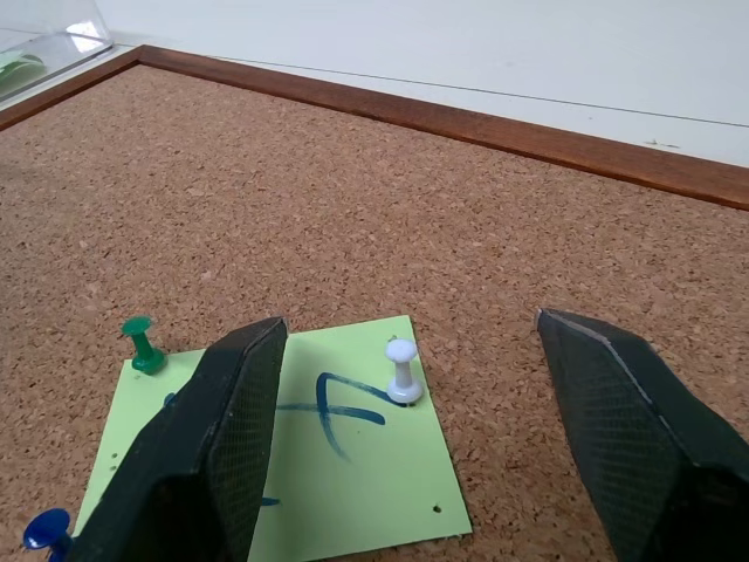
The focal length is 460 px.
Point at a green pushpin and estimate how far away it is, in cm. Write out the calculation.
Position in the image: (149, 360)
Endpoints: (131, 317), (154, 373)
Size in pixels = √((154 - 131)² + (373 - 317)²) = 61 px
Actual size ≈ 1.5 cm
Depth = focal length · actual size / size in pixels = 460 · 1.5 / 61 = 11.3 cm
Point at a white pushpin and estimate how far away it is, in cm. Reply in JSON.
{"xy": [404, 389], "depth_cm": 10.0}
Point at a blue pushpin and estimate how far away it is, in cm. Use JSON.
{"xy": [45, 532], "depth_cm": 7.8}
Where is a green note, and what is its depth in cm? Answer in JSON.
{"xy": [368, 485], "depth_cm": 9.0}
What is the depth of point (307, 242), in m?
0.141
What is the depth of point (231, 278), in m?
0.135
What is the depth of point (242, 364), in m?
0.083
